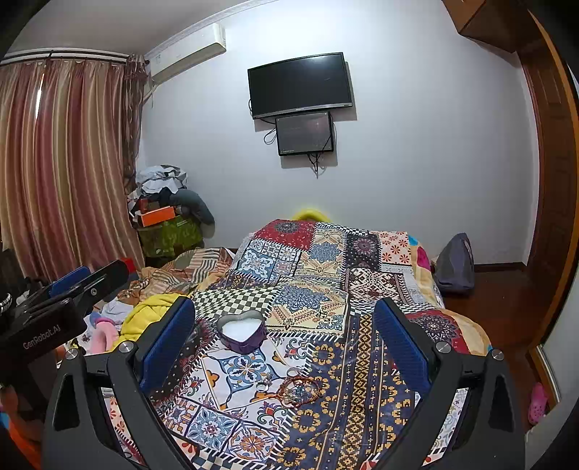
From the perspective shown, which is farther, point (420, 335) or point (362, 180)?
point (362, 180)

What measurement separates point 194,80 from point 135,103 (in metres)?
0.74

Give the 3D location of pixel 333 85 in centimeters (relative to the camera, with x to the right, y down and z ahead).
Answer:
(34.7, -104.6, 122.5)

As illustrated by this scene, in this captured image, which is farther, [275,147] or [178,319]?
[275,147]

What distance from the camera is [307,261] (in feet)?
2.74

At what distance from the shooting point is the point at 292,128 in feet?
4.66

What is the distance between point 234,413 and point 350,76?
179.4cm

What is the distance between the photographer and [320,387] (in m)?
0.30

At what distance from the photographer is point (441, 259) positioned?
4.331 feet

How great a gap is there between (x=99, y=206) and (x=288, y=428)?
6.714ft

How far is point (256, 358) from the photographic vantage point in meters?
0.37

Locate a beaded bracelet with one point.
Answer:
(300,392)

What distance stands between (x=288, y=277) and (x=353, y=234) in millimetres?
366

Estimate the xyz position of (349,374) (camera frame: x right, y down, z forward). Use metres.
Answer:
(0.115, 0.233, 0.324)

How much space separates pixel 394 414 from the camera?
196 mm

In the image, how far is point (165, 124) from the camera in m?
1.79

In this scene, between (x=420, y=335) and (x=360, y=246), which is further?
(x=360, y=246)

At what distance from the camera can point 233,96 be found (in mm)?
1519
